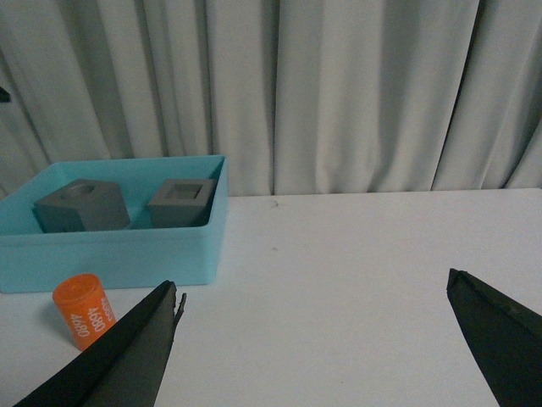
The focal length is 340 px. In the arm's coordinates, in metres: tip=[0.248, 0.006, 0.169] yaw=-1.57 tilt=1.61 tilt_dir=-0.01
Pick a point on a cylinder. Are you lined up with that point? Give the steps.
Cylinder: pixel (83, 309)
Where the gripper would land if lowered straight down: below the picture
Offset right in the picture: about -0.212 m
Offset up in the picture: about 0.184 m
Picture right, in the arm's axes = (cos(yaw), sin(yaw)) = (cos(-1.57), sin(-1.57)) = (0.001, -1.000)
Picture up, in the arm's axes = (-sin(yaw), cos(yaw)) = (1.000, 0.001)
Move = offset right * picture right + offset up * picture up = -0.212 * (0.001, -1.000) + 0.184 * (1.000, 0.001) = (0.184, 0.212) m
Target = tip + move = (0.248, 0.006) + (0.184, 0.212) = (0.432, 0.218) m
Length of the move = sqrt(0.184^2 + 0.212^2) = 0.281 m
Lined up (within 0.02 m)? 0.281 >= 0.02, so no
